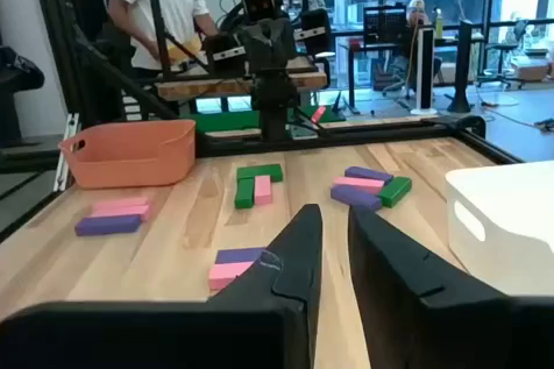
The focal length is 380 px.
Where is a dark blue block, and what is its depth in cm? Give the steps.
Position in the image: (93, 226)
Endpoints: (75, 227), (140, 223)
Size in pixels = sqrt((140 - 75)**2 + (227 - 223)**2) = 65 px
Physical size ~ 8.1 cm
Depth = focal length * physical size / size in pixels = 380 * 8.1 / 65 = 47.4 cm
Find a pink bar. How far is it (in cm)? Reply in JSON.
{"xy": [114, 212], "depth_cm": 51.5}
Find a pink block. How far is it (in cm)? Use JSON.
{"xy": [370, 185], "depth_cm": 54.4}
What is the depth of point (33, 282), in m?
0.40
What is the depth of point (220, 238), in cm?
46.2
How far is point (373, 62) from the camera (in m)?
4.62
